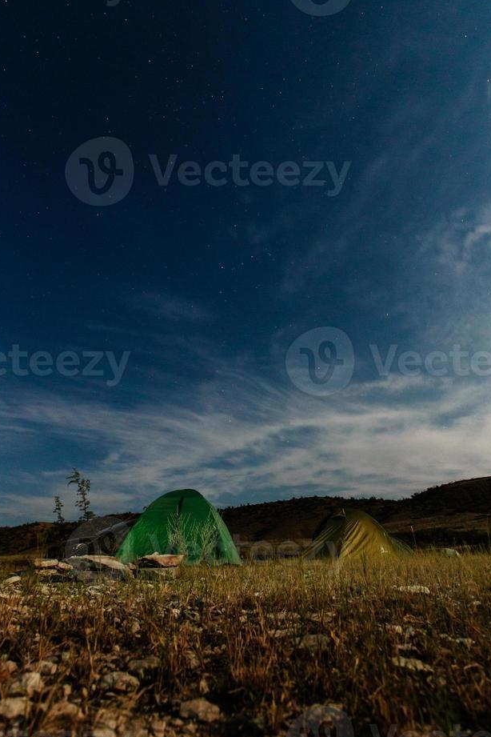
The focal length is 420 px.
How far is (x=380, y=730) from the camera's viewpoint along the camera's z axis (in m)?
2.15

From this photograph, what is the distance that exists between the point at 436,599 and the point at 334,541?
31.8ft

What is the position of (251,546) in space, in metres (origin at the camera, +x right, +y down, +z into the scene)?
(0.25, 7.28, 16.80)

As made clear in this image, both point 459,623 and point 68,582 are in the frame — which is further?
point 68,582

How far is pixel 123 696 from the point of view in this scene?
248 cm

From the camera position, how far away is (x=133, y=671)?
2.78 metres

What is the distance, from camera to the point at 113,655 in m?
2.99

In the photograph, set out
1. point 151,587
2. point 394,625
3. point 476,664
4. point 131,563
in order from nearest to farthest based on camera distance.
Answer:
point 476,664, point 394,625, point 151,587, point 131,563

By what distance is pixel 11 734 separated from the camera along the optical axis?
2048 millimetres

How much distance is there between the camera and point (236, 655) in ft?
9.40

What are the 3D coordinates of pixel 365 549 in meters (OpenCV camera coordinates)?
(3.80, 5.80, 13.11)

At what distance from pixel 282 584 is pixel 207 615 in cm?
160

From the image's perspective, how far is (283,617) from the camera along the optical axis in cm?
385

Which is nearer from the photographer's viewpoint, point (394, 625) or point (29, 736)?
point (29, 736)

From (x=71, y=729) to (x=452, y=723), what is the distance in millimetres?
1996

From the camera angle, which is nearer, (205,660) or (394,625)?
(205,660)

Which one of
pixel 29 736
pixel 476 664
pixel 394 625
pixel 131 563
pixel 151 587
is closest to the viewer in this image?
pixel 29 736

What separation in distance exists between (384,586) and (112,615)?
10.8ft

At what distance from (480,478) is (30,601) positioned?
41.1 metres

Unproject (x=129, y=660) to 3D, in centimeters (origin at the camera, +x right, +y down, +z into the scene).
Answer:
(-82, 207, 292)

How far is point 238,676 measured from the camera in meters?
2.63

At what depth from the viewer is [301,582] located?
4971 mm

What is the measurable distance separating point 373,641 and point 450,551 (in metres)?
9.15
